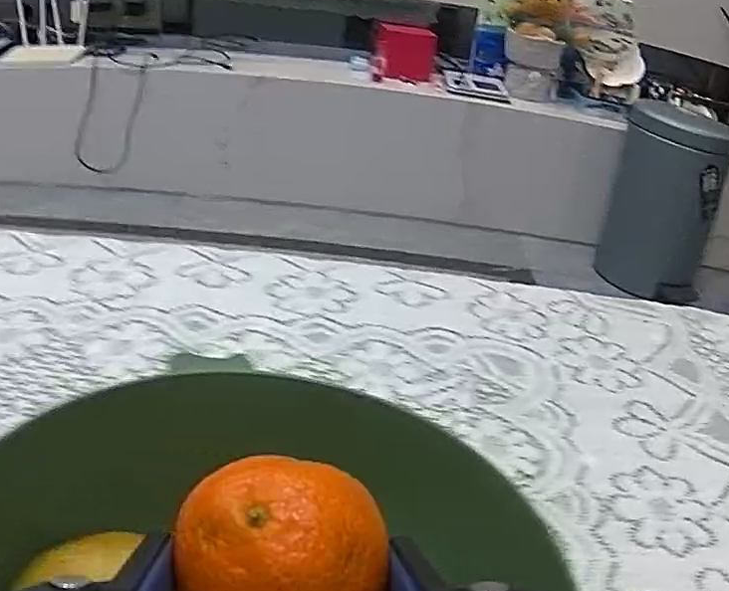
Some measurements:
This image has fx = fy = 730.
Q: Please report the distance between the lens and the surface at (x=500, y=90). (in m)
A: ~1.7 m
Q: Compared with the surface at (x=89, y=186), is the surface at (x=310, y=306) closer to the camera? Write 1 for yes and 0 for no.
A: 1
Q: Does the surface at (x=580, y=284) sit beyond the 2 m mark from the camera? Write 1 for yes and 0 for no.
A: 0
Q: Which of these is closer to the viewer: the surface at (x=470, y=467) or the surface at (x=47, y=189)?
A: the surface at (x=470, y=467)
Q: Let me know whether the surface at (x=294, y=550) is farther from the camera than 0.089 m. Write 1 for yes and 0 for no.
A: 1
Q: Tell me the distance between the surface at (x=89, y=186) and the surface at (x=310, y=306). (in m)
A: ~1.4 m
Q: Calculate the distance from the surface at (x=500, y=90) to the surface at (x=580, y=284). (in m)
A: ~0.5 m
